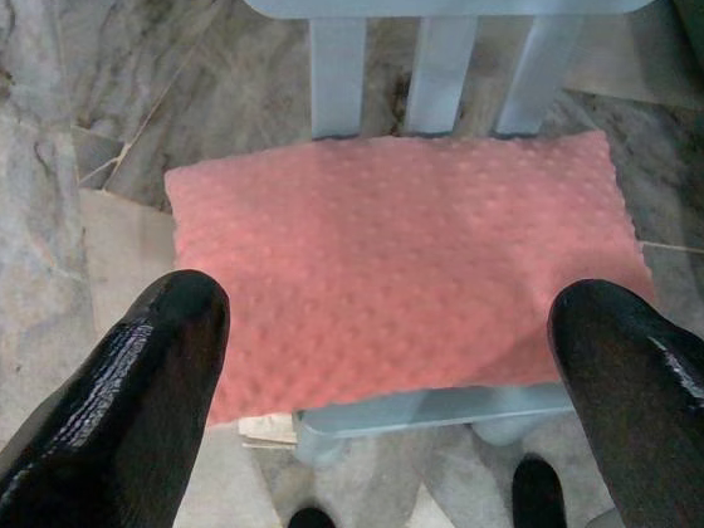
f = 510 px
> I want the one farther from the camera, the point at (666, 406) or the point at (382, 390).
The point at (382, 390)
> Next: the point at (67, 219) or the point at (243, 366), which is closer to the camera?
The point at (243, 366)
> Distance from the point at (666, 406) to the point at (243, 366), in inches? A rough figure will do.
13 inches
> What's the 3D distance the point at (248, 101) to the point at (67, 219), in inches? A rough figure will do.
14 inches
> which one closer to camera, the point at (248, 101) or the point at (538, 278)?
The point at (538, 278)
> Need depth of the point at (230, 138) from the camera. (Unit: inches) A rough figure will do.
33 inches
